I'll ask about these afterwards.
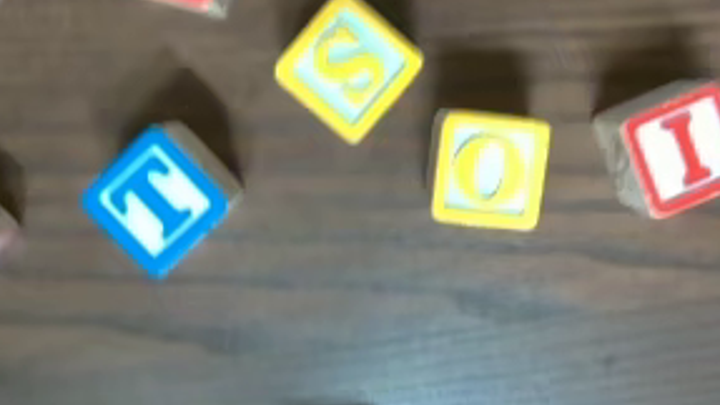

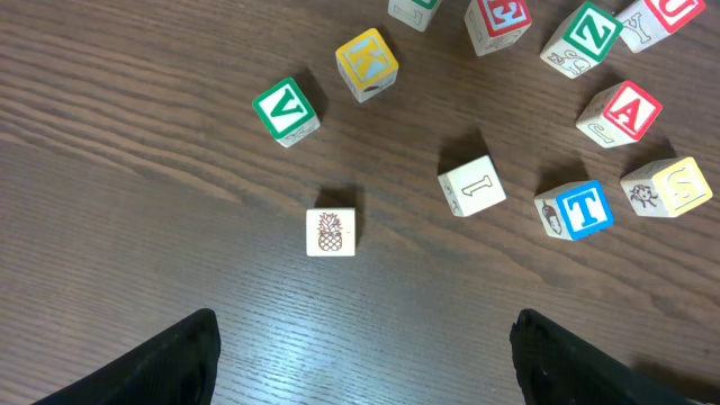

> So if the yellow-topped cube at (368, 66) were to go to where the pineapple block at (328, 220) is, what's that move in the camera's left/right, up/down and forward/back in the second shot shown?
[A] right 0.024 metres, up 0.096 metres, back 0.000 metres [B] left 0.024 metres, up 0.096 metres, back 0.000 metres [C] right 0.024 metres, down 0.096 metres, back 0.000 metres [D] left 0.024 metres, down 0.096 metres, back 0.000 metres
[D]
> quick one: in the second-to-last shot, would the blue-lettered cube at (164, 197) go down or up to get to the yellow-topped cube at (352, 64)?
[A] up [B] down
[A]
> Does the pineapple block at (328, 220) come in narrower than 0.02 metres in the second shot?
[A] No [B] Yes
[A]
